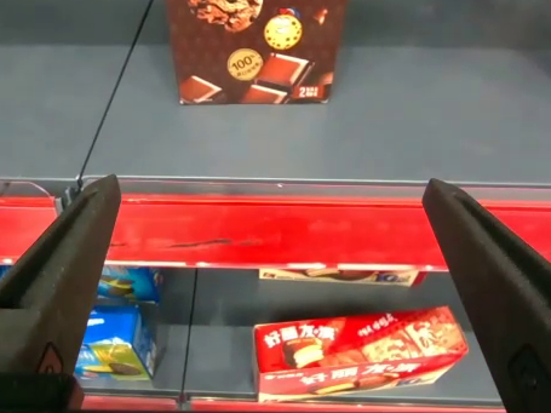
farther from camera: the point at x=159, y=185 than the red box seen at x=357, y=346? nope
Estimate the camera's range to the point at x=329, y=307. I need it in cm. approximately 59.3cm
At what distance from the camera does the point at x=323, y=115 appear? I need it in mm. approximately 310mm
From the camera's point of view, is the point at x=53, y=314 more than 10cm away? nope
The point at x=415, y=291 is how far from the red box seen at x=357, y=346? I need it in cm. approximately 18.0cm
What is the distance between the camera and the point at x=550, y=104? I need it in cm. approximately 32.9cm
